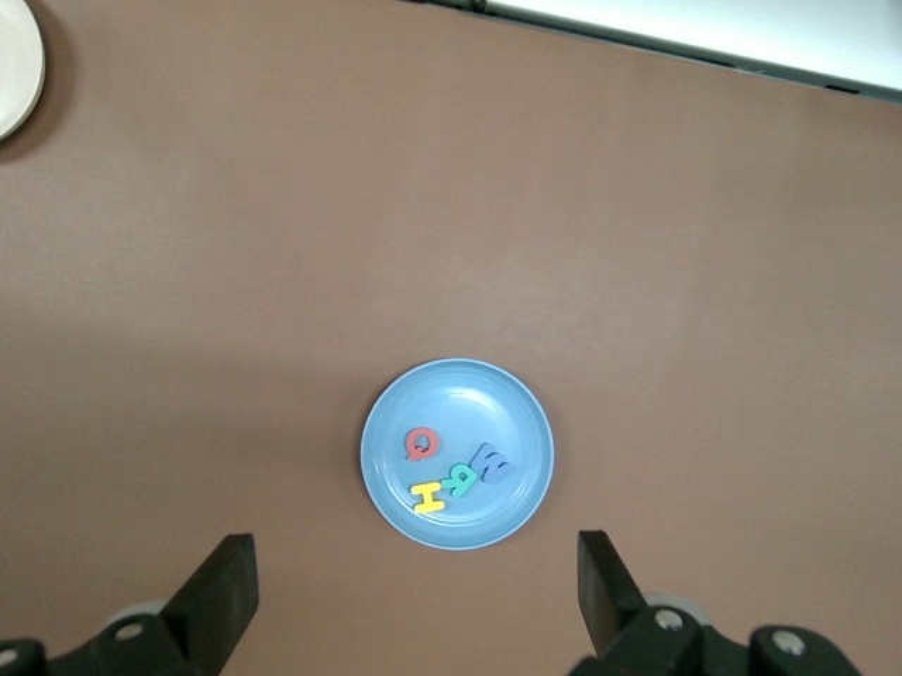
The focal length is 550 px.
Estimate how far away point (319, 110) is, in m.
0.58
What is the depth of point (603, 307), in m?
0.58
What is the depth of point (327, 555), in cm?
57.8
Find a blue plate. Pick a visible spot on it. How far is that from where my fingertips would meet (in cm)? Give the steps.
Where the fingertips would meet: pixel (418, 538), depth ≈ 16.4 cm
Blue plate: pixel (458, 426), depth ≈ 57.4 cm
Forward = object depth − fingertip depth = 57.4 − 16.4 = 41.0 cm
Right of the fingertips ≈ 1.5 cm
Down from the fingertips ≈ 3.0 cm
Total distance = √(forward² + right² + down²) = √(41.0² + 1.5² + 3.0²) = 41.1 cm
